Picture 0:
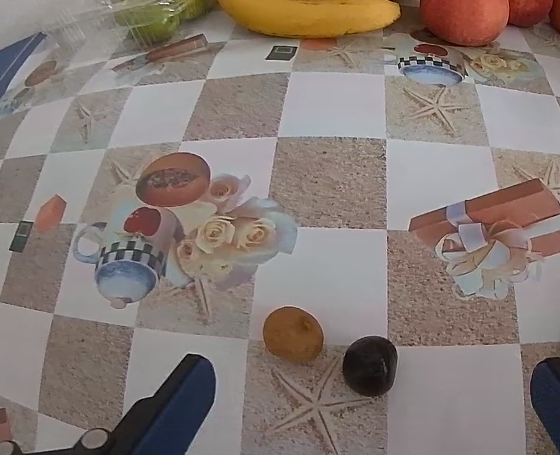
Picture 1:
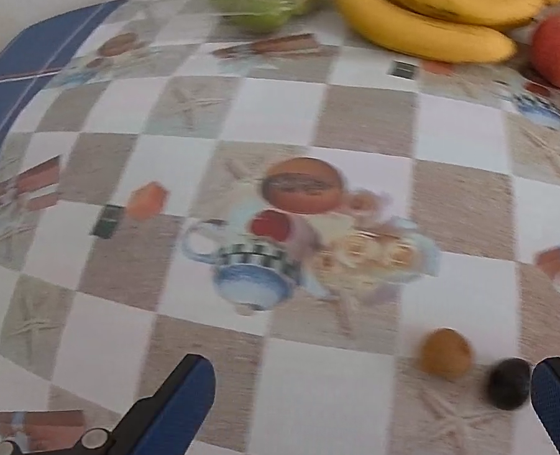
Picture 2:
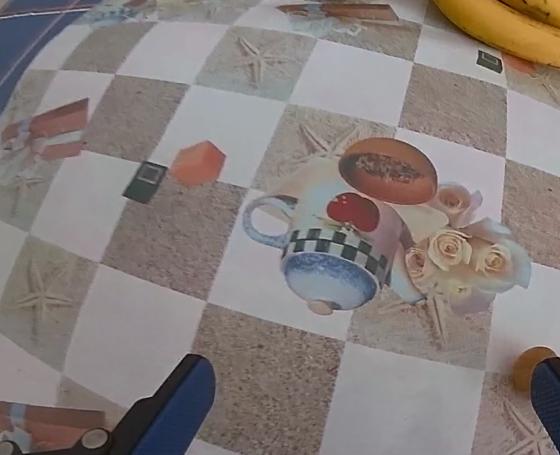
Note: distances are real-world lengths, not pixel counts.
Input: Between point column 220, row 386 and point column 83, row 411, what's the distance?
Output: about 78 millimeters
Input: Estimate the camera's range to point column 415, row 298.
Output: about 169 millimeters
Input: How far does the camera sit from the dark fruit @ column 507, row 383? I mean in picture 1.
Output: about 143 millimeters
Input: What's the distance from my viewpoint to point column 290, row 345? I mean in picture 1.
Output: about 191 millimeters
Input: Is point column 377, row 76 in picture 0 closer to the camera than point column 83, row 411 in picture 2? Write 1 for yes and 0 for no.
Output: 0
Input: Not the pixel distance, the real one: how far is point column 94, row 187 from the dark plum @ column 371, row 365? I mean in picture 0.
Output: about 218 millimeters
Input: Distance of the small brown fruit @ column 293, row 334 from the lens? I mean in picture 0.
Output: about 159 millimeters
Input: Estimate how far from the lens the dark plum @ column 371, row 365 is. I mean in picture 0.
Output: about 146 millimeters
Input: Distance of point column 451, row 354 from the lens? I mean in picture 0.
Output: about 160 millimeters
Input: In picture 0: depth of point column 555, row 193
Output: about 188 millimeters
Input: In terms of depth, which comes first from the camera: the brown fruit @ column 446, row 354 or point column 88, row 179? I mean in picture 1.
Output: the brown fruit @ column 446, row 354
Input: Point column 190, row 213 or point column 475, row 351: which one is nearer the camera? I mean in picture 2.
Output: point column 475, row 351
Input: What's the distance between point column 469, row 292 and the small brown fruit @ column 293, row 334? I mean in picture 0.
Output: about 91 millimeters
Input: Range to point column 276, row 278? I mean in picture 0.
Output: about 196 millimeters
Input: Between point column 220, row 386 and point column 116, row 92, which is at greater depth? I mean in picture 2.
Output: point column 116, row 92
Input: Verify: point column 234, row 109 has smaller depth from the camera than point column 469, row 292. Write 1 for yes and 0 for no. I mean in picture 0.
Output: 0
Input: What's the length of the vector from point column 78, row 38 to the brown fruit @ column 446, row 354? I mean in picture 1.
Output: about 523 millimeters
